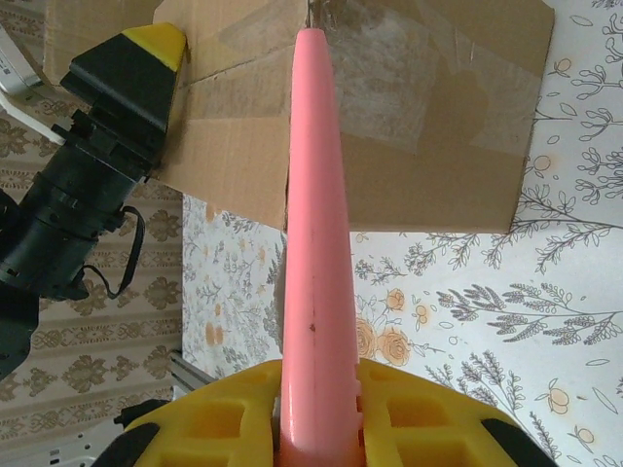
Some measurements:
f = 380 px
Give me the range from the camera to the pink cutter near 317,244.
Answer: Roughly 7 centimetres.
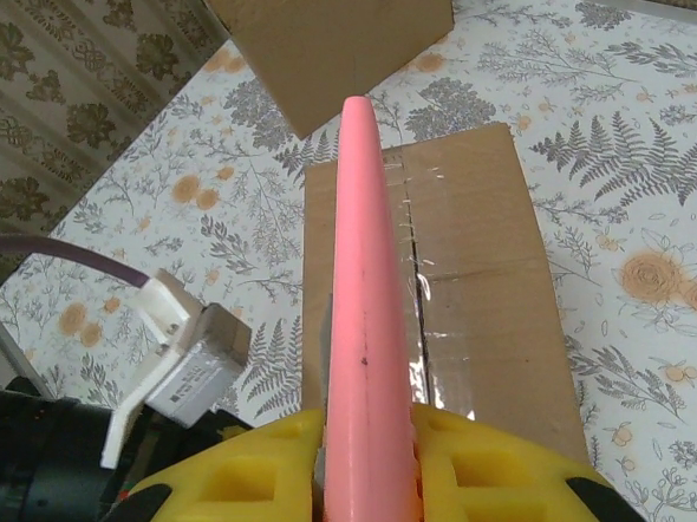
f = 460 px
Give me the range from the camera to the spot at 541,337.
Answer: Roughly 22 centimetres.
